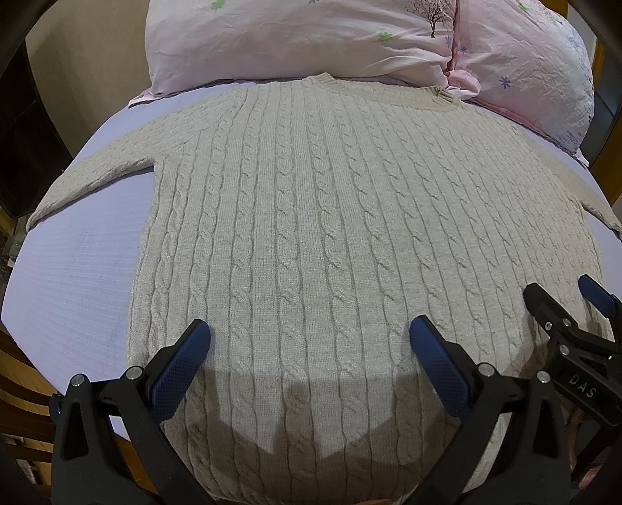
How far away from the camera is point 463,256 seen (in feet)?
0.453

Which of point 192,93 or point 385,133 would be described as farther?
point 192,93

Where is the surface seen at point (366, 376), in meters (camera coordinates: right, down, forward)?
(0.028, 0.062, 0.106)

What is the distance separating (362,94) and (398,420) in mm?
331

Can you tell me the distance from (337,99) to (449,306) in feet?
0.828

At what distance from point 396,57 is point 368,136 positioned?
0.191m

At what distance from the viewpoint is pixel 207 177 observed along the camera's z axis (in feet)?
0.569

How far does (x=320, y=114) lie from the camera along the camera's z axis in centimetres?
22.3

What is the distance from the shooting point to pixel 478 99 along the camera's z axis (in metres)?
0.284

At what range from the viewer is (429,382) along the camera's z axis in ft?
0.332

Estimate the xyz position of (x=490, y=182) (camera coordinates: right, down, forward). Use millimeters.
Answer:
(173, -67, 176)

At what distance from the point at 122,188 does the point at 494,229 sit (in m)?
0.340

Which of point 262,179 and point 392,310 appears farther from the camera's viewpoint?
point 262,179

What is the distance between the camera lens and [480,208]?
0.160m

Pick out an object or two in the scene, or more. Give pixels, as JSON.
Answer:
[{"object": "beige cable-knit sweater", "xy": [311, 218]}, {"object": "lavender bed sheet", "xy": [78, 280]}]

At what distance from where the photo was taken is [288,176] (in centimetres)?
17.3

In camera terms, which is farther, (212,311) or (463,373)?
(212,311)

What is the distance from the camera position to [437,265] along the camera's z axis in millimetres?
136
